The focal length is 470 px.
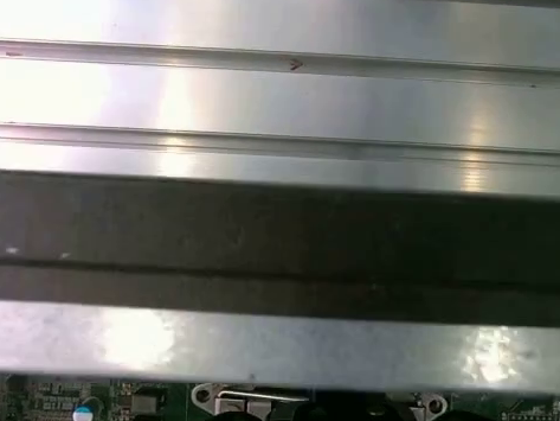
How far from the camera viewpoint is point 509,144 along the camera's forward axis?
221 millimetres

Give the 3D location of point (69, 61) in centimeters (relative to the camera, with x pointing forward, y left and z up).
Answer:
(22.7, 10.1, 7.1)

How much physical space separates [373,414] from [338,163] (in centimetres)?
13.3

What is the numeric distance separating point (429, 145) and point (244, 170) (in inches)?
3.54

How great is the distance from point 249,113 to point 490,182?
121 mm

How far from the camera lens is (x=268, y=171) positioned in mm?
225

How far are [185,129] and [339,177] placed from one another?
0.076m

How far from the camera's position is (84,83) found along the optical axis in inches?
8.91

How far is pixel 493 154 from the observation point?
0.223 m

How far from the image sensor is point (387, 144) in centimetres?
22.4

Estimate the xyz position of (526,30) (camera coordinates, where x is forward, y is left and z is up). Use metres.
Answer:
(0.220, -0.121, 0.088)

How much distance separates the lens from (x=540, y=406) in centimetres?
18.7

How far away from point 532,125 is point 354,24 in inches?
3.92

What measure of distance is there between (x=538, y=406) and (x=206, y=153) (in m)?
0.181

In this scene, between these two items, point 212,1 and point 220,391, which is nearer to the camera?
point 220,391

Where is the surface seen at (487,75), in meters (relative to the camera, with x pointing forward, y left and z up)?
(0.222, -0.101, 0.066)

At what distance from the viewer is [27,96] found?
227 mm

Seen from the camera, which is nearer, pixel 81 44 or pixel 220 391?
pixel 220 391

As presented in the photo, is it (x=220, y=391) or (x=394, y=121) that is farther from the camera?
(x=394, y=121)

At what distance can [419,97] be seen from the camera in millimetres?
223

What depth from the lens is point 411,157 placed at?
0.737ft
